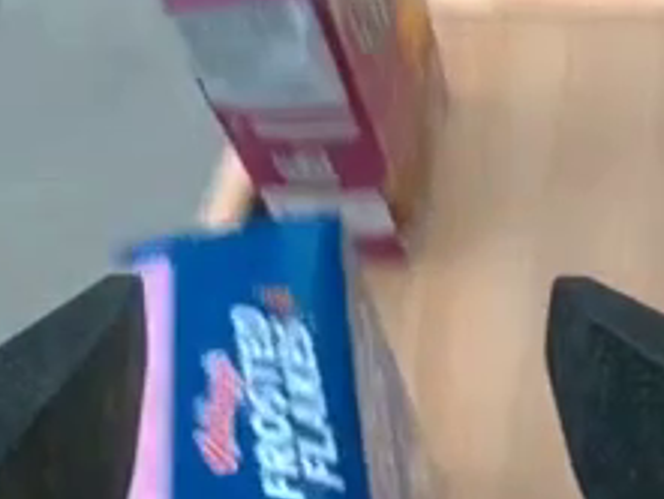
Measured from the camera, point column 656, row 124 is 12.3 inches away.
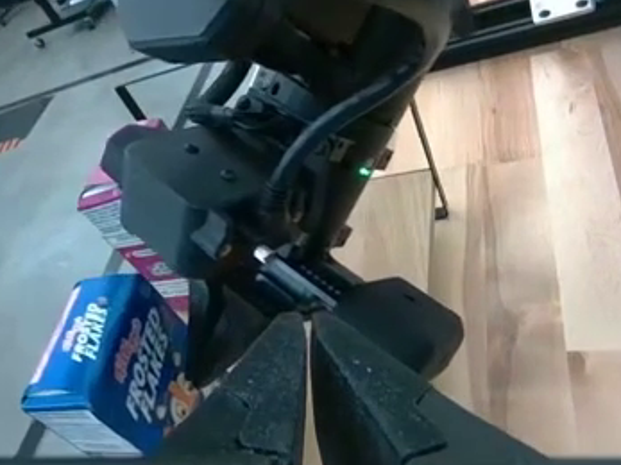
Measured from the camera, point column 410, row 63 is 7.9 inches away.
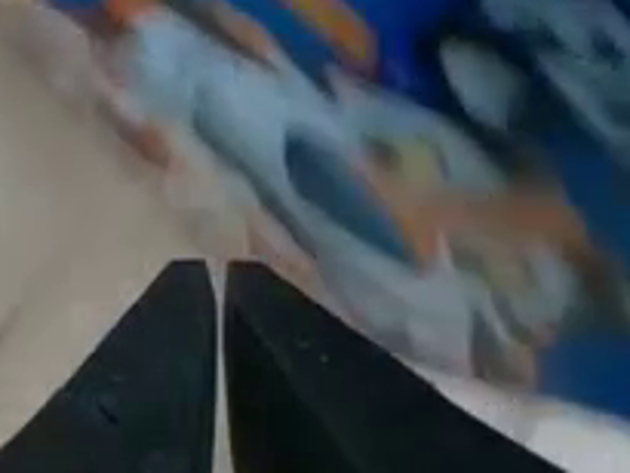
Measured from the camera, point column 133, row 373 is 3.0 inches away.
